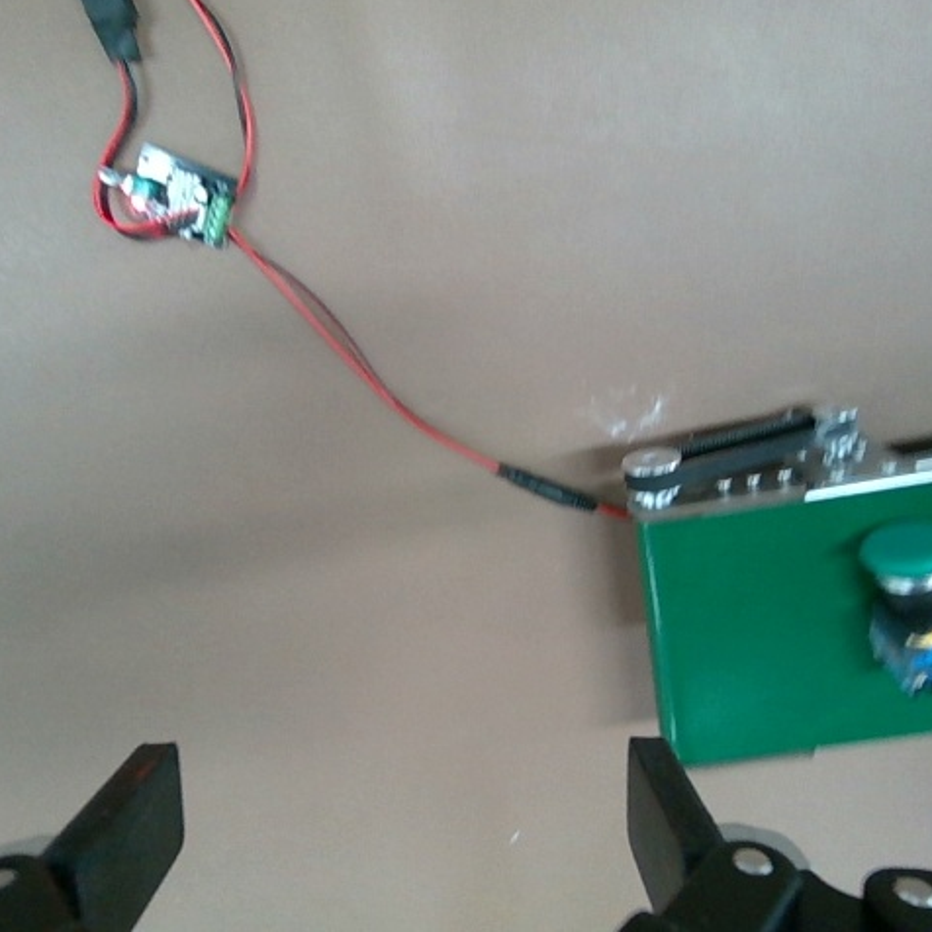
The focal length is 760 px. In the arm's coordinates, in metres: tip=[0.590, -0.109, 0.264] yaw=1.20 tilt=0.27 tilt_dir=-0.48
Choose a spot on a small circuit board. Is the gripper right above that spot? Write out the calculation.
Small circuit board: pixel (169, 186)
Going straight down, the gripper lands at: (450, 409)
Gap right in the picture: about -0.135 m
Gap up in the picture: about 0.119 m
Picture right, in the arm's axes = (cos(yaw), sin(yaw)) = (cos(1.20), sin(1.20)) = (0.362, 0.932)
Picture up, in the arm's axes = (-sin(yaw), cos(yaw)) = (-0.932, 0.362)
Move = gap right * picture right + gap up * picture up = -0.135 * (0.362, 0.932) + 0.119 * (-0.932, 0.362) = (-0.160, -0.083) m
Goal = tip + move = (0.590, -0.109) + (-0.160, -0.083) = (0.430, -0.192) m
Distance to move = sqrt((-0.160)^2 + (-0.083)^2) = 0.180 m
Lined up (within 0.02 m)? 0.180 >= 0.02, so no
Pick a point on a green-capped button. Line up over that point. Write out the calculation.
Green-capped button: pixel (905, 549)
Going straight down, the gripper lands at: (450, 409)
Gap right in the picture: about 0.219 m
Gap up in the picture: about -0.050 m
Picture right, in the arm's axes = (cos(yaw), sin(yaw)) = (cos(1.20), sin(1.20)) = (0.362, 0.932)
Picture up, in the arm's axes = (-sin(yaw), cos(yaw)) = (-0.932, 0.362)
Move = gap right * picture right + gap up * picture up = 0.219 * (0.362, 0.932) + (-0.050) * (-0.932, 0.362) = (0.126, 0.186) m
Goal = tip + move = (0.590, -0.109) + (0.126, 0.186) = (0.716, 0.077) m
Distance to move = sqrt(0.126^2 + 0.186^2) = 0.225 m
Lined up to begin with (within 0.02 m)? 0.225 >= 0.02, so no
